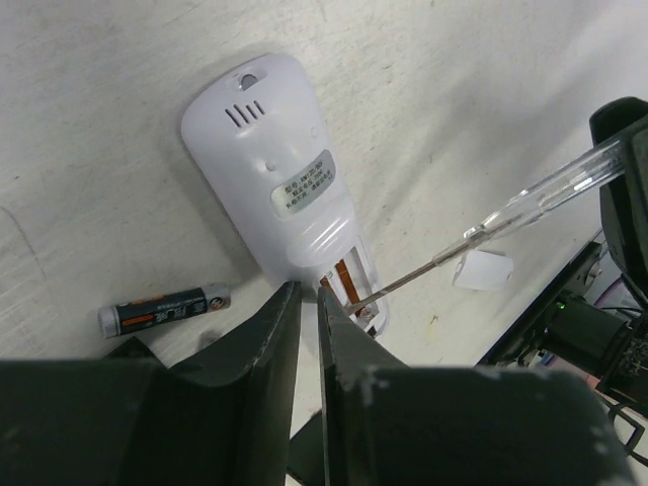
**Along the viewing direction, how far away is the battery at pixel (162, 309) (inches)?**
Maybe 5.1 in.

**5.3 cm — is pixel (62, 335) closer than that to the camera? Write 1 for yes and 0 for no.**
0

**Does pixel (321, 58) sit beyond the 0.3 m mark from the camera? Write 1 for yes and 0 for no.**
0

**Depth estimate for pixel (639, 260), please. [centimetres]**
15.7 cm or so.

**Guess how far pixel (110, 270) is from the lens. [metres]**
0.123 m, roughly.

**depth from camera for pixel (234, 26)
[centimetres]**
It's roughly 11.9 cm from the lens.

